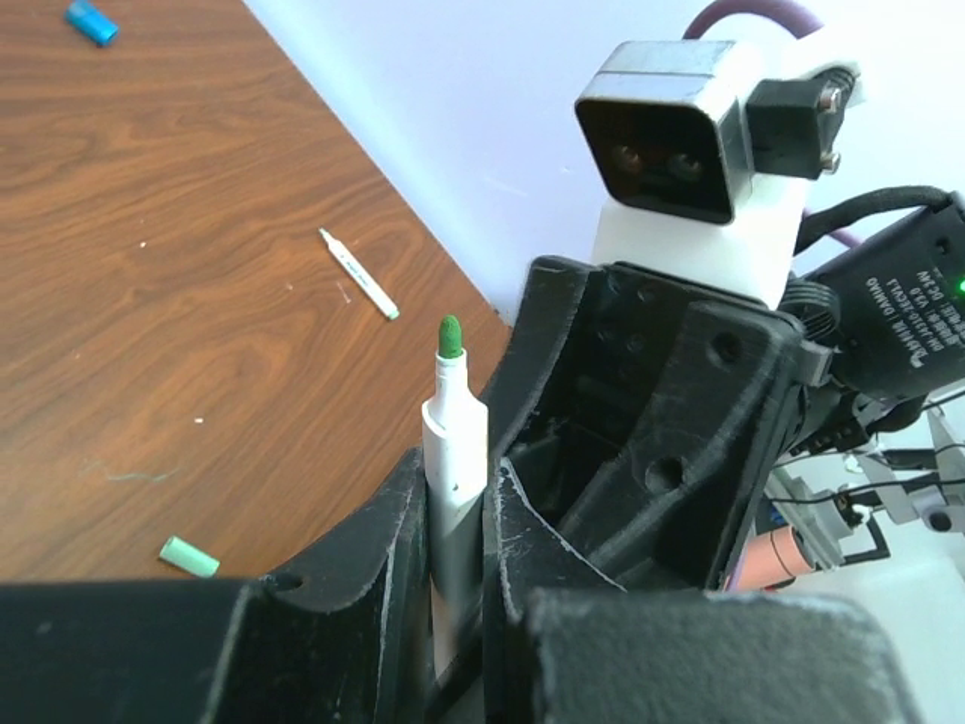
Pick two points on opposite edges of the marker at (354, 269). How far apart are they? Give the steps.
Actual span ≈ 11.5 cm
Edges: (319, 228), (396, 318)
Apparent span = √((396 - 319)² + (318 - 228)²) = 118 px
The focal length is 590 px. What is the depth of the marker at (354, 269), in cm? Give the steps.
Depth = focal length · actual span / apparent span = 590 · 11.5 / 118 = 57.5 cm
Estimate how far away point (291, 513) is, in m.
0.40
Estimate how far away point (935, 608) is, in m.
2.30
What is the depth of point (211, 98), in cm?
55.4
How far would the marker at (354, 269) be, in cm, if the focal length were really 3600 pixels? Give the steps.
Depth = focal length · actual span / apparent span = 3600 · 11.5 / 118 = 350.8 cm
